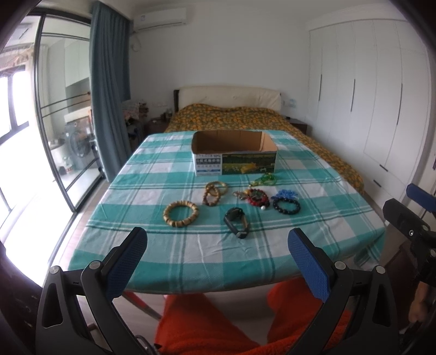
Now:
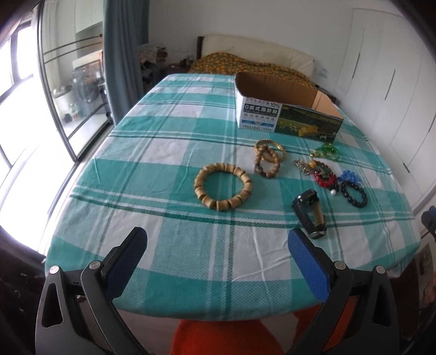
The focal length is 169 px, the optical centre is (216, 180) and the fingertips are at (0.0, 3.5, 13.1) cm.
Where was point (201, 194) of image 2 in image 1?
[166, 219]
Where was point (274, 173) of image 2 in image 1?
[215, 202]
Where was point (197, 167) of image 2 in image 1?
[166, 205]
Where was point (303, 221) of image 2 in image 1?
[232, 229]
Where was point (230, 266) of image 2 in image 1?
[183, 255]
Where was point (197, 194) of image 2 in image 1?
[164, 219]
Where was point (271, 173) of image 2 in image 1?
[212, 203]
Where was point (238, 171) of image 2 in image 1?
[190, 204]
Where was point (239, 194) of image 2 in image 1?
[189, 217]
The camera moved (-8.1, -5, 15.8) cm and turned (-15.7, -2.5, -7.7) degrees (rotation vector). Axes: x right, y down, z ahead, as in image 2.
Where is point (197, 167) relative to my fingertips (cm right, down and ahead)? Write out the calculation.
Match in image 1: (166, 205)
Lens distortion: too large to triangulate
Estimated depth ~ 28.0 cm
Right of the camera = (x - centre x) * depth / focal length = (197 - 216) * 28.0 / 169 = -3.1 cm
Down from the camera = (y - centre y) * depth / focal length = (167 - 180) * 28.0 / 169 = -2.2 cm
From the fingertips = (right, down, depth) - fingertips = (-3.1, -2.2, 28.0) - (0.0, 3.5, 13.1) = (-3.1, -5.7, 14.9) cm
Would closing now pinch that exact spot? no
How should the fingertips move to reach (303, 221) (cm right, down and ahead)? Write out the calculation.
Match in image 1: (232, 229)
Lens distortion: too large to triangulate
Estimated depth ~ 20.5 cm
Right of the camera ~ 12.0 cm
Down from the camera ~ 5.5 cm
From the fingertips = (right, down, depth) - fingertips = (12.0, 5.5, 20.5) - (0.0, 3.5, 13.1) = (12.0, 2.0, 7.4) cm
Would closing now pinch that exact spot? no
